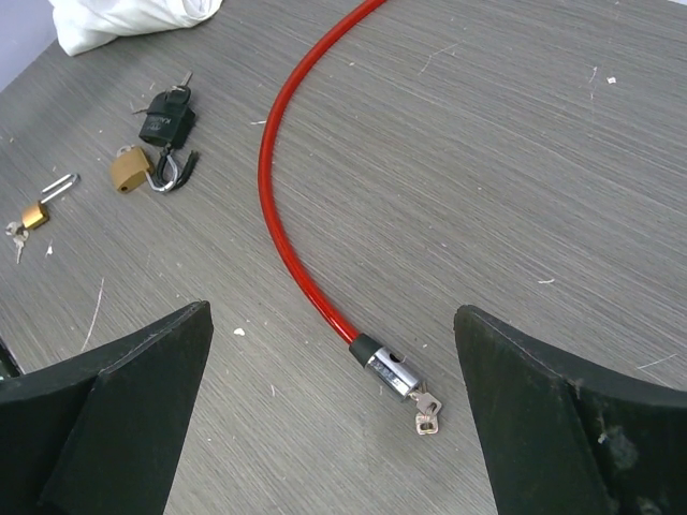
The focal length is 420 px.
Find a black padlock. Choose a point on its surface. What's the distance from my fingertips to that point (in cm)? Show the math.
Where the fingertips would meet: at (331, 312), depth ≈ 14.9 cm
Black padlock: at (170, 118), depth ≈ 48.5 cm
Forward = object depth − fingertip depth = 48.5 − 14.9 = 33.6 cm
Right of the fingertips ≈ -19.2 cm
Down from the fingertips ≈ -18.4 cm
Distance = √(forward² + right² + down²) = √(33.6² + (-19.2)² + (-18.4)²) = 42.9 cm
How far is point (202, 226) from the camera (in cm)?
45.1
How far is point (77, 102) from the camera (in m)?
0.582
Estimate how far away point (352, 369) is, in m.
0.358
